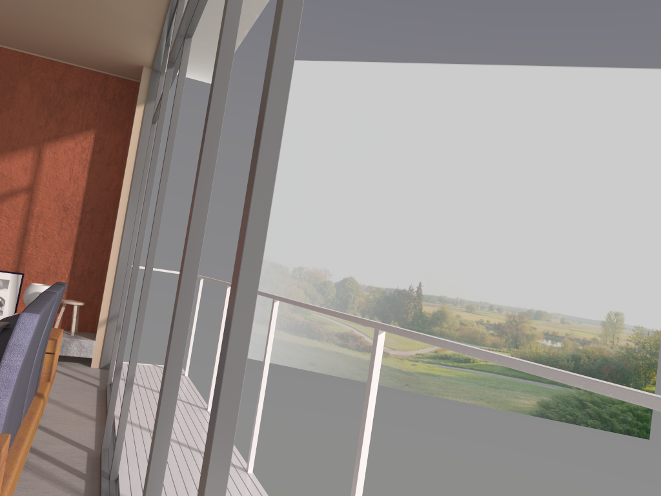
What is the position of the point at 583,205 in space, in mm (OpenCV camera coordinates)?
(8984, -1503, 20351)

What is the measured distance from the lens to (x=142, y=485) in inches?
111

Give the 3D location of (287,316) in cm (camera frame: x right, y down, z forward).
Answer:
(-175, 277, 2327)

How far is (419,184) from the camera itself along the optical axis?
22209mm

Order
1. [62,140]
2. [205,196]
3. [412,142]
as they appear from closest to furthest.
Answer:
[205,196] < [62,140] < [412,142]

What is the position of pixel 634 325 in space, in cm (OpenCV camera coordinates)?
(1035, 262, 1947)

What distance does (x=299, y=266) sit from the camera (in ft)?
76.5

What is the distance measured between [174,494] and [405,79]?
21.9m

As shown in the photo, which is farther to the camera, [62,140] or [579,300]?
[579,300]

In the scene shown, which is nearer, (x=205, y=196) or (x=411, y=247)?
(x=205, y=196)

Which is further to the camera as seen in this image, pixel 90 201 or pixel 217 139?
pixel 90 201

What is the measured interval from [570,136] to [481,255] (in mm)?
5328

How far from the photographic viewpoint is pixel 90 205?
20.8 feet

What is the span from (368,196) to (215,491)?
2204cm

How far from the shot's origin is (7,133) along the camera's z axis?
6.04 meters

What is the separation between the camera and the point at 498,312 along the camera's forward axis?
2084 cm

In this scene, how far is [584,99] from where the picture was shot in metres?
20.7

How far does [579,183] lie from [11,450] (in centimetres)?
2101

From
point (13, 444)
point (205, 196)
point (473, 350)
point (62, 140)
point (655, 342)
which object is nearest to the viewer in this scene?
point (205, 196)

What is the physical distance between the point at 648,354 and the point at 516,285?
4.79 meters

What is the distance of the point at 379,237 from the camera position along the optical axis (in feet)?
73.7

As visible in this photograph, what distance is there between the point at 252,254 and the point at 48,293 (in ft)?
6.80

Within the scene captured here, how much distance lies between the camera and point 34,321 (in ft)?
6.69
